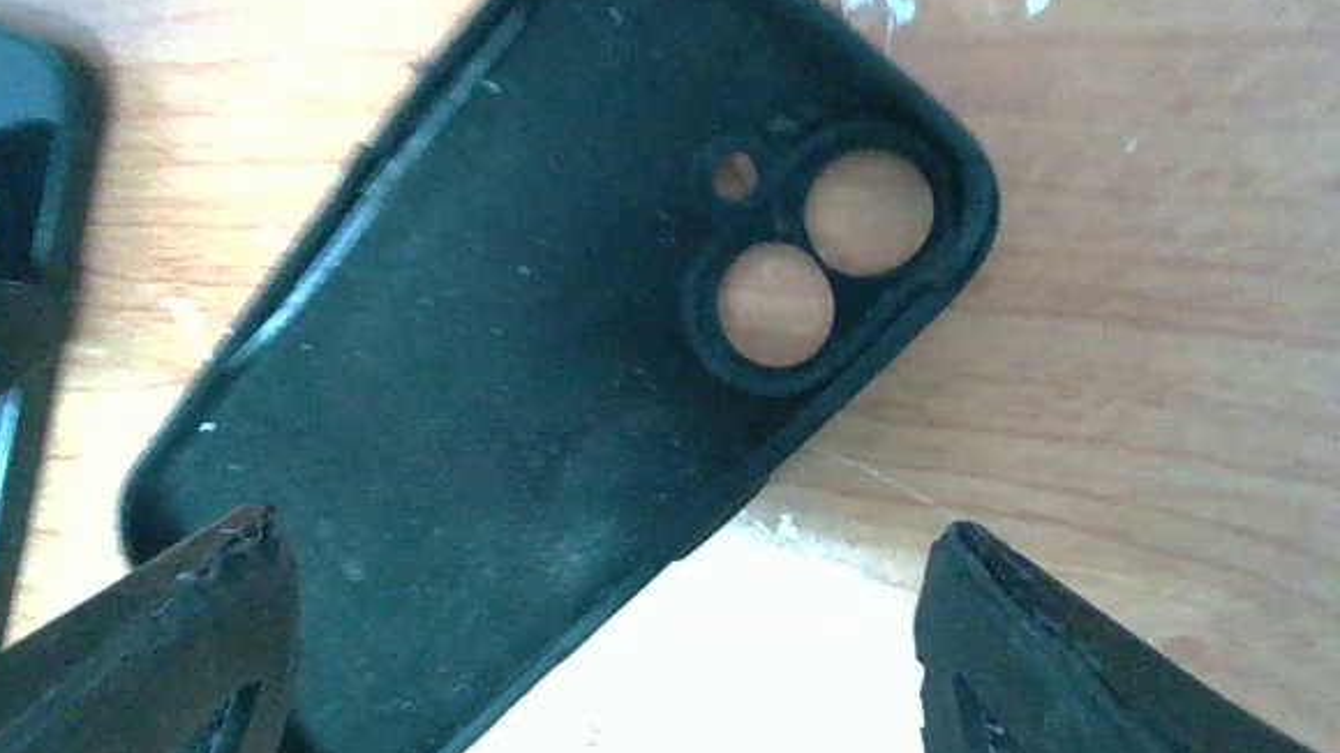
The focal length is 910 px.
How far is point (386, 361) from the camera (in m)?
0.150
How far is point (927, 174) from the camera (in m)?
0.118
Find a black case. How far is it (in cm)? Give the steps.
Position in the image: (486, 396)
Edges: (329, 203), (705, 534)
Size in the image = sqrt((705 - 329)^2 + (534 - 203)^2) = 501 px
True size ≈ 8.0 cm
Distance from the camera = focal length * true size / size in the image = 910 * 8.0 / 501 = 14.5 cm
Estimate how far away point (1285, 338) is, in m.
0.103
